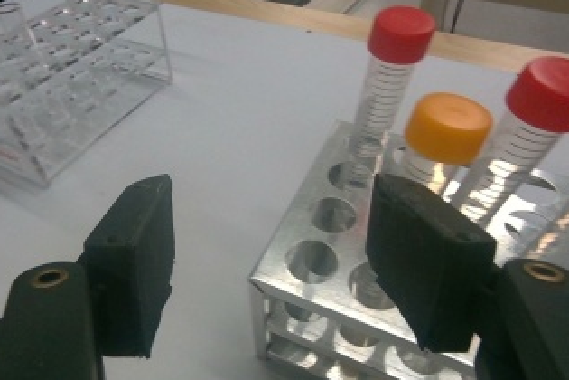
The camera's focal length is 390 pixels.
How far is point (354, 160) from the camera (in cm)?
17.6
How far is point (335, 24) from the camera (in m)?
0.472
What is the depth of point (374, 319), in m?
0.126
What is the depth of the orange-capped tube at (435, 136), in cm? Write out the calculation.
Real size ≈ 2.0 cm
Opposite edges: (408, 123), (474, 156)
Size in pixels = √((474 - 408)² + (156 - 123)²) = 74 px
Depth = focal length · real size / size in pixels = 390 · 2.0 / 74 = 10.5 cm
